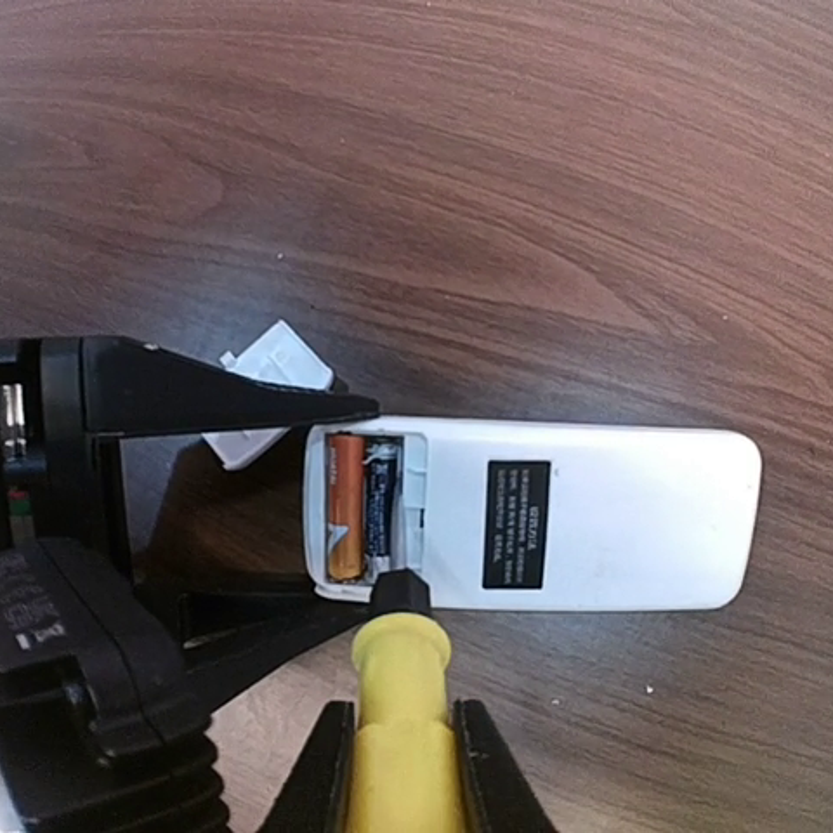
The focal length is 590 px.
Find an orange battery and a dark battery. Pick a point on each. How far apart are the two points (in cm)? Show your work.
Orange battery: pixel (344, 446), depth ≈ 15.8 cm
Dark battery: pixel (382, 452), depth ≈ 15.9 cm
Difference across the image ≈ 1.0 cm
Depth difference = 15.9 - 15.8 = 0.1 cm
Straight-line distance = √(difference across the image² + depth difference²) = √(1.0² + 0.1²) = 1.0 cm
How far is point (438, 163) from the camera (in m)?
0.22
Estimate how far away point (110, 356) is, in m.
0.11
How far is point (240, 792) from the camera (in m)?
0.17
